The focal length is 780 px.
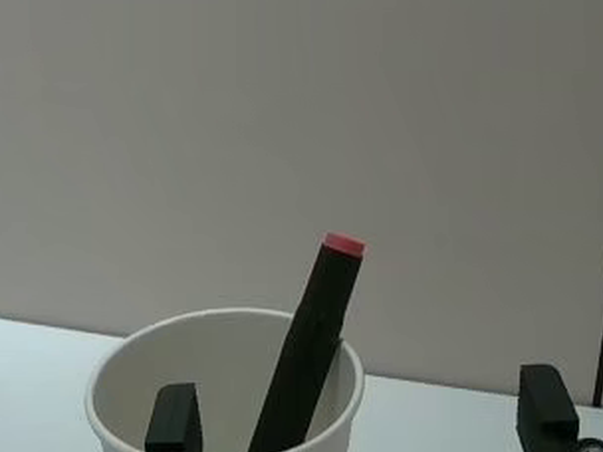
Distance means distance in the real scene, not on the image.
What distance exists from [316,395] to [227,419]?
0.049 meters

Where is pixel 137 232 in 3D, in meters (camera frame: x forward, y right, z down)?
(0.468, -0.096, 0.003)

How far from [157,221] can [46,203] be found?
72 mm

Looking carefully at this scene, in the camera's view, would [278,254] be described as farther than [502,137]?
Yes

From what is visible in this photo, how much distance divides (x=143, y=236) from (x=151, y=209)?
20 millimetres

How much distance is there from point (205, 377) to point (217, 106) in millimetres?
169

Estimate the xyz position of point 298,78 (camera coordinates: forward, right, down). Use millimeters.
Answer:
(402, -1, -77)

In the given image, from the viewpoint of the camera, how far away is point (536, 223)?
0.399 m

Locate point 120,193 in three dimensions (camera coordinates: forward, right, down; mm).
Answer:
(460, -105, -20)

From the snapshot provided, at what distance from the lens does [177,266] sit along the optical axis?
470mm

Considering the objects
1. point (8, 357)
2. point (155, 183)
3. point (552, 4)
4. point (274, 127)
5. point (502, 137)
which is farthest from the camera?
point (8, 357)

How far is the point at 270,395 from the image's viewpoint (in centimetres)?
28.0

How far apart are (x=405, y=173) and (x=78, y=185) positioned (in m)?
0.194

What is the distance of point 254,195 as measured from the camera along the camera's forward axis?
437mm

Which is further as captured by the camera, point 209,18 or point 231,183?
point 231,183

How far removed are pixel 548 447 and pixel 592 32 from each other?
26.1 centimetres

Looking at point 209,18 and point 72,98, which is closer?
point 209,18

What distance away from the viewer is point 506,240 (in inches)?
16.04

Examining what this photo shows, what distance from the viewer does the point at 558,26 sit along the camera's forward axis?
1.170 feet

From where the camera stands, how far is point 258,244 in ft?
1.473

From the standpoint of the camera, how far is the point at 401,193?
413 mm

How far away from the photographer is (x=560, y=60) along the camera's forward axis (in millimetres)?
363

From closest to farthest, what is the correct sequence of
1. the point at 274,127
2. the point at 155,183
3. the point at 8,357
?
the point at 274,127
the point at 155,183
the point at 8,357
